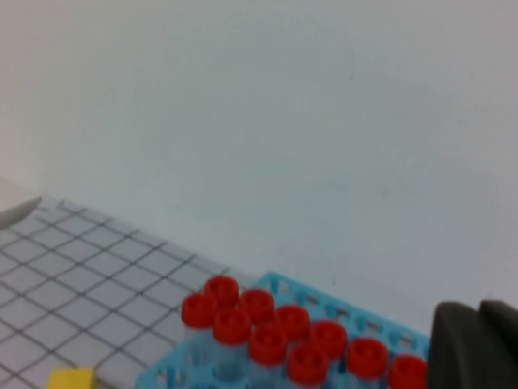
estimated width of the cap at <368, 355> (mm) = 30
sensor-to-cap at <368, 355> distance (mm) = 459
